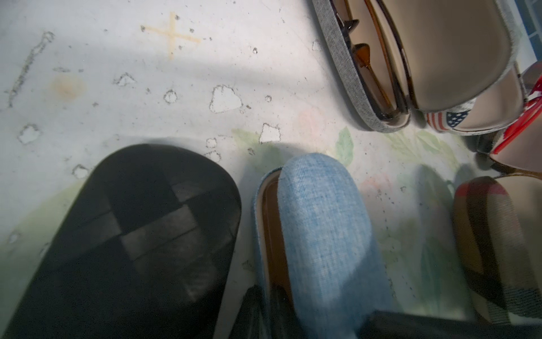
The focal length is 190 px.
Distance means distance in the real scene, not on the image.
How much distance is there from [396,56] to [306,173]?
0.418 ft

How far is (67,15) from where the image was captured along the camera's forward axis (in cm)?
9.9

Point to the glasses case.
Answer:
(319, 229)

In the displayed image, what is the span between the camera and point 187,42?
11.9cm

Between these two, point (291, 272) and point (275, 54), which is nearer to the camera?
point (291, 272)

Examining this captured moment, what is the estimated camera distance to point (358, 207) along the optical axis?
0.085 meters

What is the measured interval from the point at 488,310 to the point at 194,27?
0.293 m

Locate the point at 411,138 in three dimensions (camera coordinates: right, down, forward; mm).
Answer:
(140, -37, 182)

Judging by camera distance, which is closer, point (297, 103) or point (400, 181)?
point (297, 103)

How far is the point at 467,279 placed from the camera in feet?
0.554

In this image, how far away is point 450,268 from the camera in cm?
17.0

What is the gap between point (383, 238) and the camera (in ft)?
0.483

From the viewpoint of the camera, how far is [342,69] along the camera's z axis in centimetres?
14.4

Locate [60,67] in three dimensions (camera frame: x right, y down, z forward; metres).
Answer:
(-0.101, -0.052, 0.093)

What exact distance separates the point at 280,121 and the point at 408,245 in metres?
0.141

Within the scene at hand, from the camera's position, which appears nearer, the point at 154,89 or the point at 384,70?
the point at 154,89

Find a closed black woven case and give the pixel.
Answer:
(132, 235)

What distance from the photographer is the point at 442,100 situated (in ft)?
0.464

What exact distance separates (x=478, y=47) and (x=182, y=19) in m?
0.187
